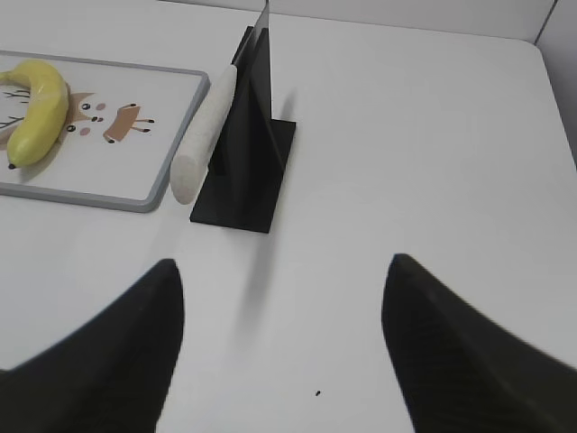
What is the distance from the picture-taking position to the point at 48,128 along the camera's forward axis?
1.512 feet

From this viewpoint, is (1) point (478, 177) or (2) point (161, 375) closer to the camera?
(2) point (161, 375)

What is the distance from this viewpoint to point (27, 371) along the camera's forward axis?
0.231 feet

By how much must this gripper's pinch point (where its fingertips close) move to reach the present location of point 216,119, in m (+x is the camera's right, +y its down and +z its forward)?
(-0.051, -0.082, 0.191)

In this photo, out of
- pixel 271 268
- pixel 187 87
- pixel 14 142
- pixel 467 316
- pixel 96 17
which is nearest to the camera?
pixel 467 316

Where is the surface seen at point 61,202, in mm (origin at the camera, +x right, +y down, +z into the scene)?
(-224, 3, 436)

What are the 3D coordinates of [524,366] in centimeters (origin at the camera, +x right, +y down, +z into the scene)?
(3.7, 2.6, 7.1)

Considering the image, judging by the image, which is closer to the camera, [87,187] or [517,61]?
[87,187]

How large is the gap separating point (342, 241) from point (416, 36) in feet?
1.191

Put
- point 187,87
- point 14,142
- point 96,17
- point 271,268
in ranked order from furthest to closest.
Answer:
point 96,17 → point 187,87 → point 14,142 → point 271,268

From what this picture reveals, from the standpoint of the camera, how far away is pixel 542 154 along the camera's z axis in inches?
18.92

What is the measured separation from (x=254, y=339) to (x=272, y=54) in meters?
0.389

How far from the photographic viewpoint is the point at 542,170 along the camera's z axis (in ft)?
1.531

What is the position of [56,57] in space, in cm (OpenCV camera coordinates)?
(-30.3, -18.4, 57.7)

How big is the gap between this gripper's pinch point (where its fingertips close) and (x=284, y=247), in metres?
0.286

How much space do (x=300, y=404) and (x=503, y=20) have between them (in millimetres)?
565

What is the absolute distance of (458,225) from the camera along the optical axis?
0.423 m

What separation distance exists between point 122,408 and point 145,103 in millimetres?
489

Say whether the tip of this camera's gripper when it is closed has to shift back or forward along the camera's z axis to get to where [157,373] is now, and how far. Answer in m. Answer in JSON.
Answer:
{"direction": "back", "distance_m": 0.023}

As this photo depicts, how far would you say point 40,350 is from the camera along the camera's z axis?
1.140ft

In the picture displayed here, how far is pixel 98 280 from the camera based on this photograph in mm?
385

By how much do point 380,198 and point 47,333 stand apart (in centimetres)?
31.5

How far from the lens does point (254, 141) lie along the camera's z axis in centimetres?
42.1

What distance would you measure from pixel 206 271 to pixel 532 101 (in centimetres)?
43.2

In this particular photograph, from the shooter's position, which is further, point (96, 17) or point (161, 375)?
point (96, 17)

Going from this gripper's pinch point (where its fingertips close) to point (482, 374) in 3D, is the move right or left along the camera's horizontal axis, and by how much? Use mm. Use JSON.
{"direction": "right", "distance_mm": 31}

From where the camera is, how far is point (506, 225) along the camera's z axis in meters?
0.423
